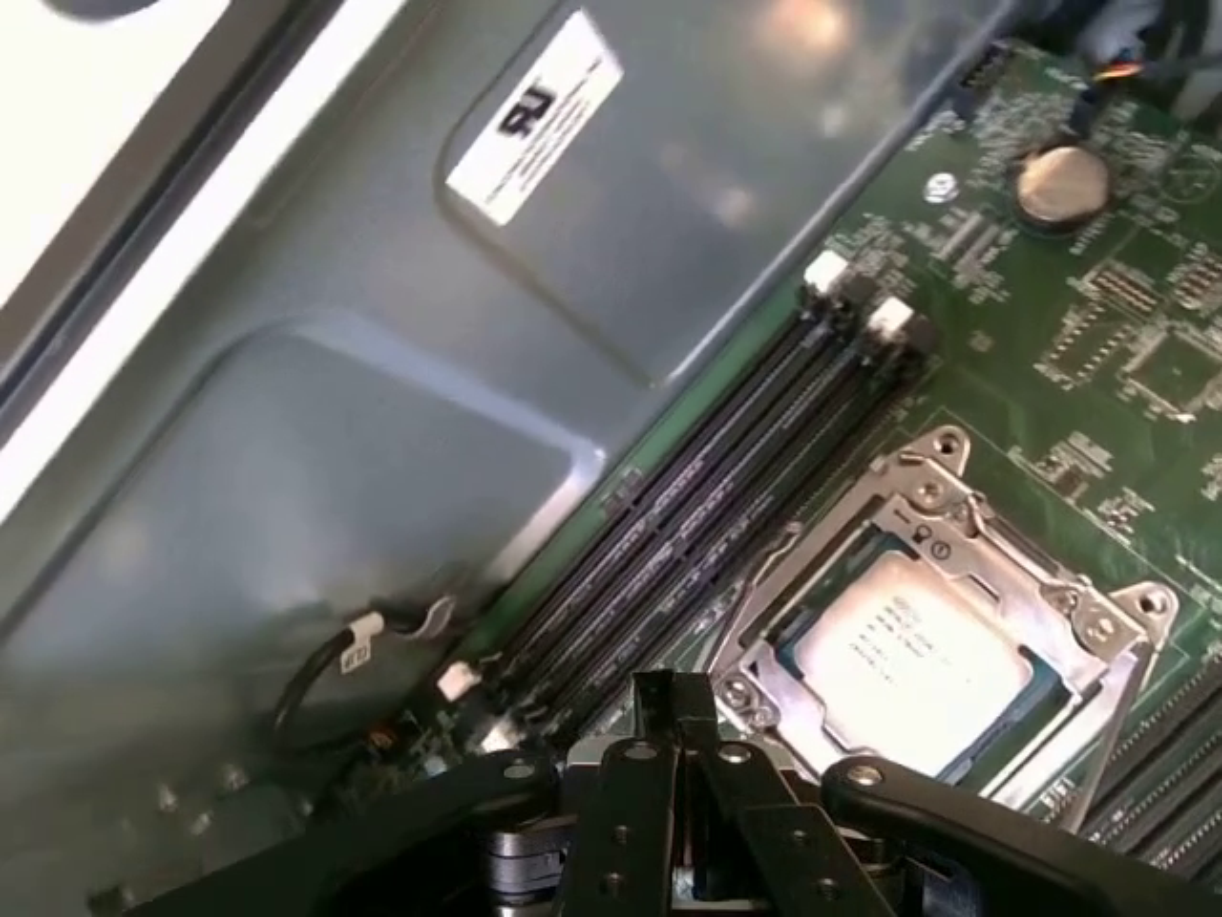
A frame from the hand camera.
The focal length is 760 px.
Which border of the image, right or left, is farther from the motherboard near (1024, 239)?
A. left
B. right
A
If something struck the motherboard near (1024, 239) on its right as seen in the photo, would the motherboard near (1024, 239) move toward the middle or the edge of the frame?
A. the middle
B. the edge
A
